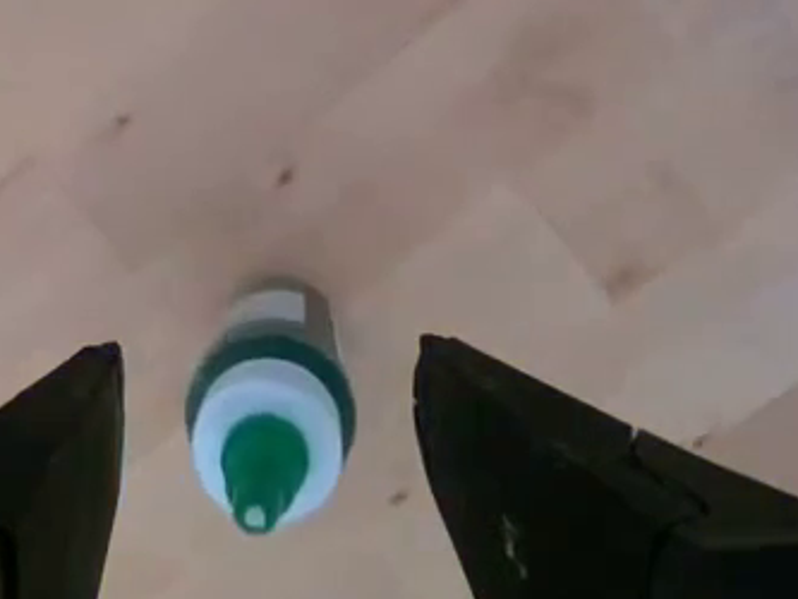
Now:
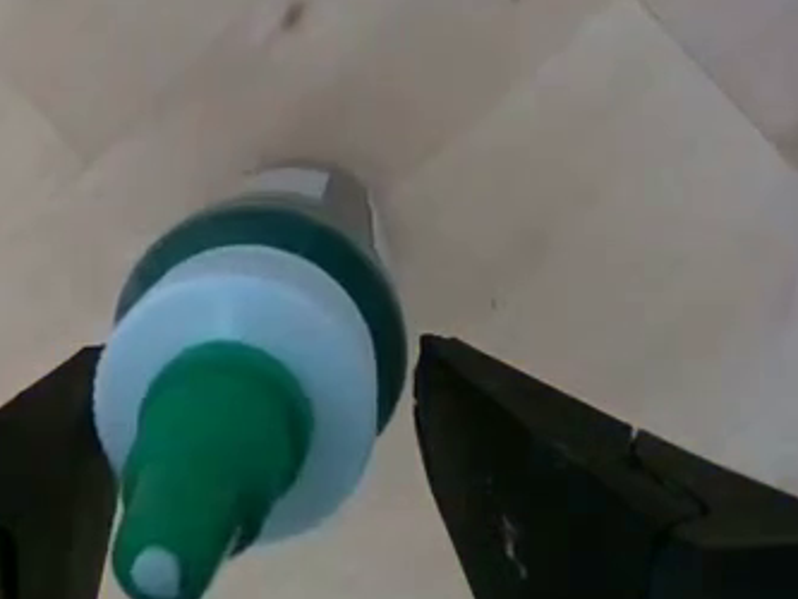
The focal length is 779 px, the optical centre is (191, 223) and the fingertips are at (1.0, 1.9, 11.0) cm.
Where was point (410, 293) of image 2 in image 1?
[358, 377]
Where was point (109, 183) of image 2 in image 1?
[145, 284]
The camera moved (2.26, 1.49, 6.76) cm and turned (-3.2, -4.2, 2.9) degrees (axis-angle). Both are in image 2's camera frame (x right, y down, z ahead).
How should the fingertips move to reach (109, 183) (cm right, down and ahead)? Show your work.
Same point in image 1: (145, 284)
Lens distortion: small
Corrected for the turn = (145, 284) rotated by (3.2, 4.2, -2.9) degrees = (204, 241)
Disparity in x = 204 - 109 = 95 px
Pixels from centre = 204 - 191 = 13 px
Depth = (focal length * move right - pixels from centre * move ahead) / disparity = (779 * 2.26 - 13 * 6.76) / 95 = (1760.54 - 87.88) / 95 = 1672.66 / 95 = 17.6 cm
Right of the camera = (x - centre x) * depth / focal length = (109 - 191) * 17.6 / 779 = -1.9 cm
Down from the camera = (y - centre y) * depth / focal length = (183 - 223) * 17.6 / 779 = -0.9 cm
Offset = (right, down, depth) - fingertips = (-1.9, -0.9, 17.6) - (1.0, 1.9, 11.0) = (-2.9, -2.8, 6.6) cm
Between the fingers? no
